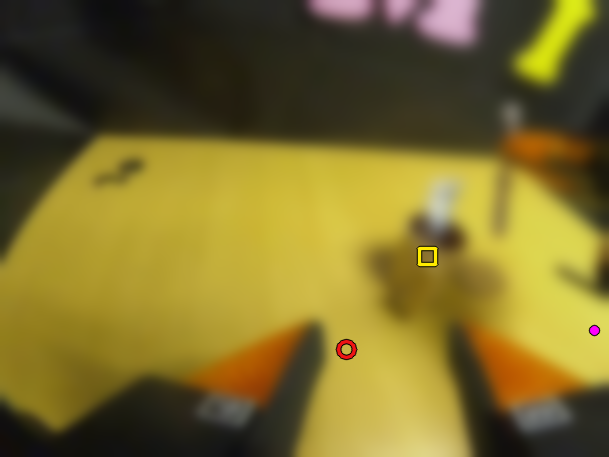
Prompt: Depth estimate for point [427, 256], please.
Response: The depth of point [427, 256] is 34.8 centimetres.

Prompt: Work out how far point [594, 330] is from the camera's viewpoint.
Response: Looking through the camera, point [594, 330] is about 32.6 centimetres away.

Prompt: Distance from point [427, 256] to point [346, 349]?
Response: The vector from point [346, 349] to point [427, 256] has a length of 15.0 centimetres.

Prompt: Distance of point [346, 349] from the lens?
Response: Looking through the camera, point [346, 349] is about 33.6 centimetres away.

